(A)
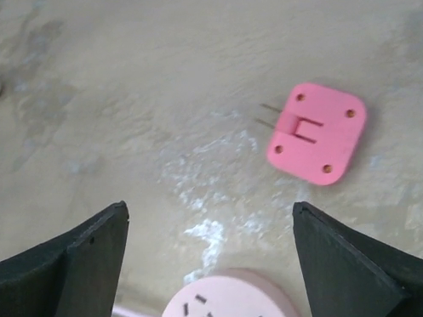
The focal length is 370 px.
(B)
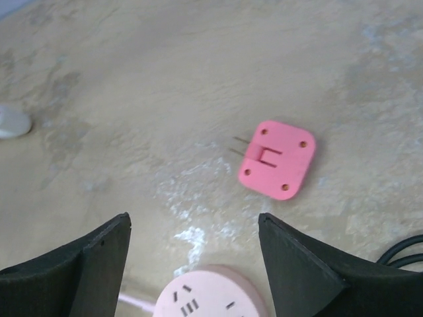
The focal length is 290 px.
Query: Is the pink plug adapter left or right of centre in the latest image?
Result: right
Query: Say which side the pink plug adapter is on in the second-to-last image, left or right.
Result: right
